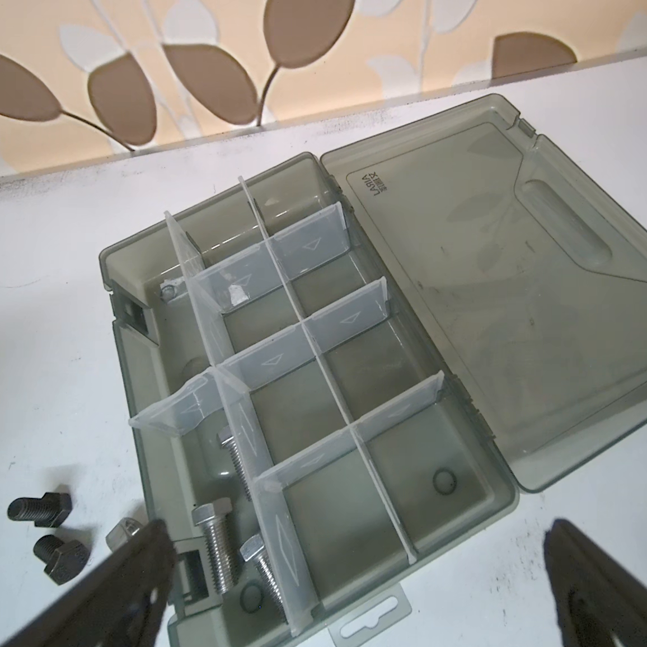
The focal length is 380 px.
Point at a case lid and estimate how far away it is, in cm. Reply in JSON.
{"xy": [535, 291], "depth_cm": 30.1}
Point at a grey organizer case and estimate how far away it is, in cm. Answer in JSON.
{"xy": [126, 349], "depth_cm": 27.5}
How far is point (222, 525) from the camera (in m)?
0.242
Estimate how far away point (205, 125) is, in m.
0.447
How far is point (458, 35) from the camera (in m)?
0.396
